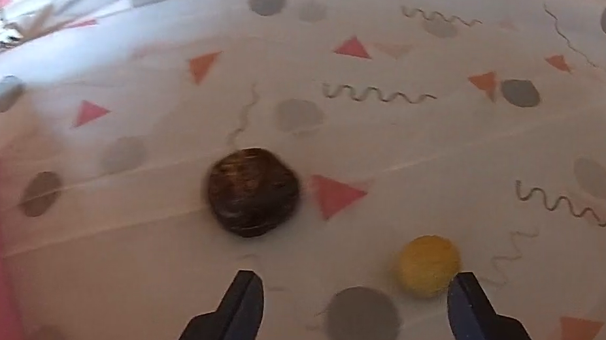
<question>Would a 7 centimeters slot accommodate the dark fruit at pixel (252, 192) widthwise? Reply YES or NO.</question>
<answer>YES.</answer>
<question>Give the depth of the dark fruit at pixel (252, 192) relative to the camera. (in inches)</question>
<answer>About 6.4 inches.</answer>
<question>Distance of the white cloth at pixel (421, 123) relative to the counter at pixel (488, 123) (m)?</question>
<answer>roughly 0.041 meters</answer>
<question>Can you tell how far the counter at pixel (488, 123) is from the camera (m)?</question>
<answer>The camera is 0.230 meters from the counter at pixel (488, 123).</answer>
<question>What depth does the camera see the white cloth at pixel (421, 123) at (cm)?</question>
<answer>22.6 centimeters from the camera.</answer>
